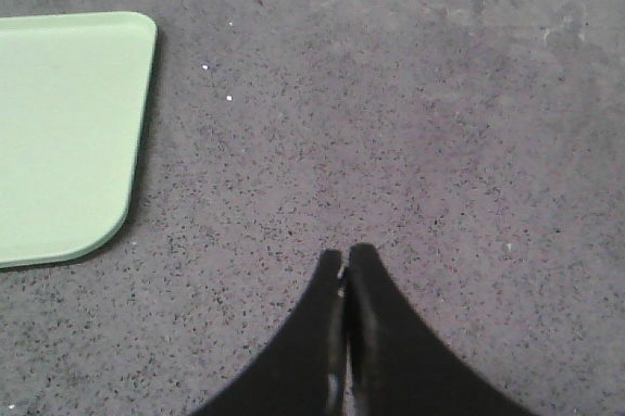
The green tray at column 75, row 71 sits 412 millimeters from the gripper's fingertips.
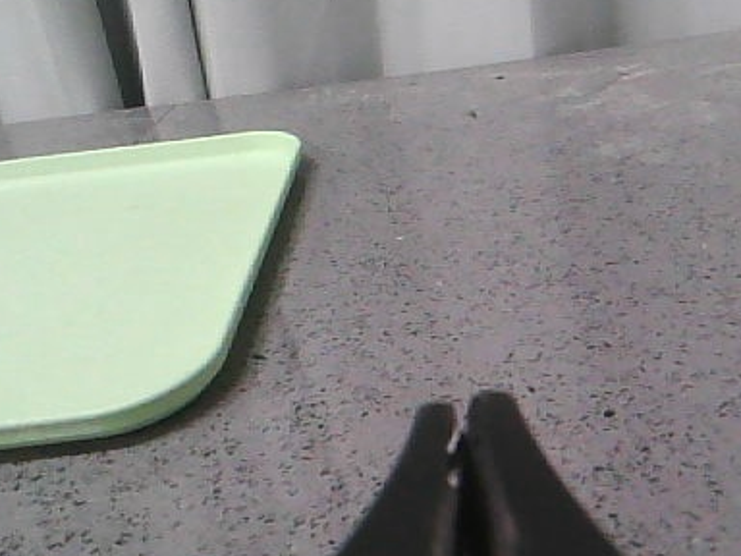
The green tray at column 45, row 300 sits 318 millimeters from the gripper's fingertips.
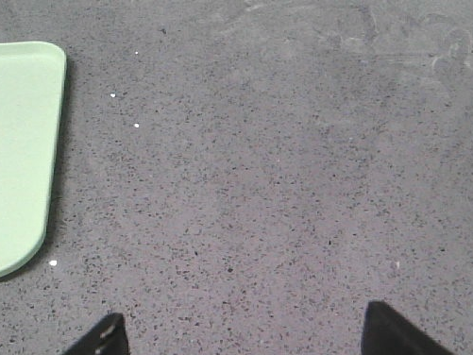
The green tray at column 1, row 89 sits 408 millimeters from the gripper's fingertips.
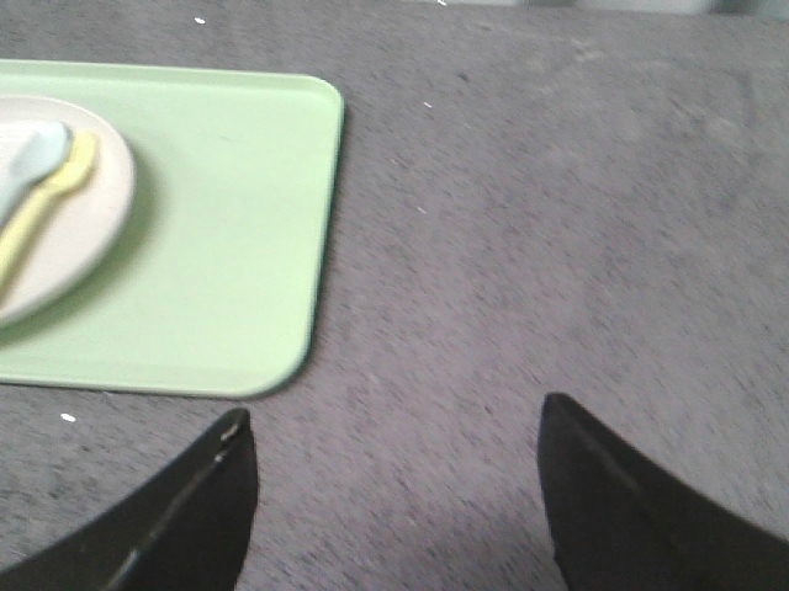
The spoon at column 44, row 150 sits 399 millimeters from the gripper's fingertips.
